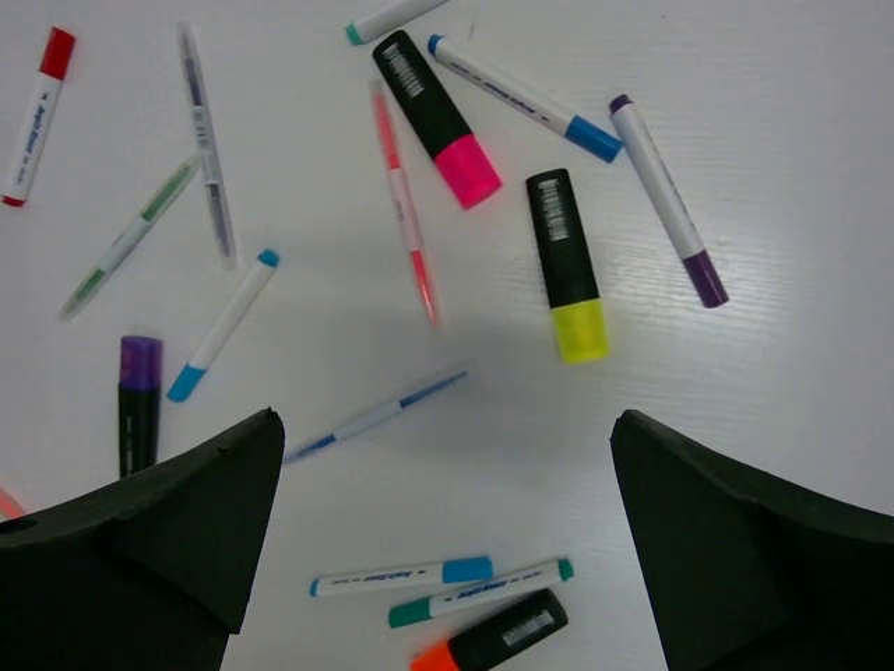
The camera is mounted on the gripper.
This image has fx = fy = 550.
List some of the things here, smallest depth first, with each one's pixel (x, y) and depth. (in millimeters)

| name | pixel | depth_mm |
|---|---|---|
| white purple marker | [665, 197] | 288 |
| black yellow highlighter | [573, 292] | 291 |
| white blue marker | [474, 67] | 300 |
| red pen | [401, 197] | 320 |
| white blue marker | [538, 578] | 326 |
| black orange highlighter | [489, 643] | 330 |
| white blue marker | [479, 566] | 335 |
| blue pen | [390, 408] | 338 |
| blue pen | [206, 141] | 344 |
| white blue marker | [256, 278] | 346 |
| white red marker | [60, 44] | 353 |
| black pen | [141, 357] | 359 |

